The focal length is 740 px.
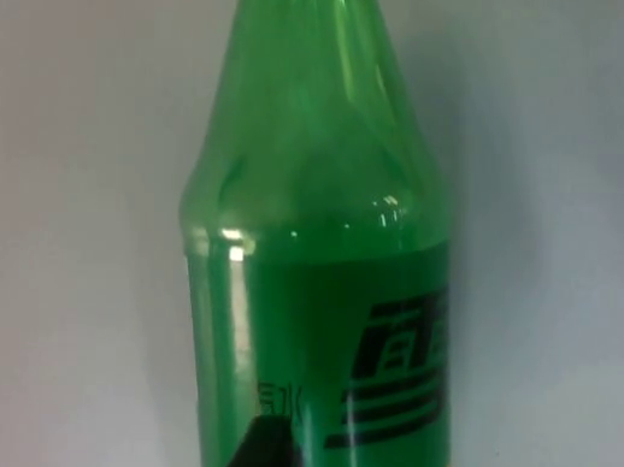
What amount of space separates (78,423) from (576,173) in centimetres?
15.5

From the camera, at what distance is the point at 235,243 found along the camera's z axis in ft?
0.492

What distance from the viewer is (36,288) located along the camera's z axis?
0.206 meters

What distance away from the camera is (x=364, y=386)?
0.148 m

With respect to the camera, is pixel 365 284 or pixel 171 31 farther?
pixel 171 31

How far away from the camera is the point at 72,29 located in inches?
7.70

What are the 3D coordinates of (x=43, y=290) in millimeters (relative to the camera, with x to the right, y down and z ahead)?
(-74, 16, 206)

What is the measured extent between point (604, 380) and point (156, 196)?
135mm

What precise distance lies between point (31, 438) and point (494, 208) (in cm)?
14.7

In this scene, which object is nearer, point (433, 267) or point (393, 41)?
point (433, 267)

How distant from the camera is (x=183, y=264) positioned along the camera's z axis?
0.205m

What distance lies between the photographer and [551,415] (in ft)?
0.690

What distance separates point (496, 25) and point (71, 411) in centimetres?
15.8

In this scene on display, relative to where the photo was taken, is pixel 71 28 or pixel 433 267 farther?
pixel 71 28

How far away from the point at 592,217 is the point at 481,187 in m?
0.031

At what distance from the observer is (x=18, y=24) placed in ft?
0.642

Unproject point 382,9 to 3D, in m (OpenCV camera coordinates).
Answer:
(0.018, -0.058, 0.194)

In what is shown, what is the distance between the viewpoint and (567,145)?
7.83 inches

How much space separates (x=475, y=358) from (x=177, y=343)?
84 millimetres

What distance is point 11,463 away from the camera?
21.4 cm

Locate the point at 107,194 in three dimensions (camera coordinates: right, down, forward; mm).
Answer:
(-55, -11, 202)
